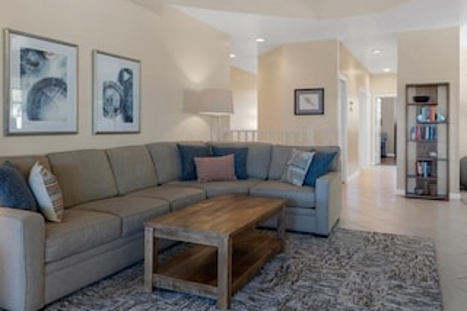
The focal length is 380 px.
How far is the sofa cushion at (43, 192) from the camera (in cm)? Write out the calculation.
Opposite edges: (35, 162), (61, 222)
Actual span ≈ 43.5 cm
Span in pixels = √((61 - 35)² + (222 - 162)²) = 65 px
Distance = focal length × actual span / span in pixels = 380 × 43.5 / 65 = 254.3 cm
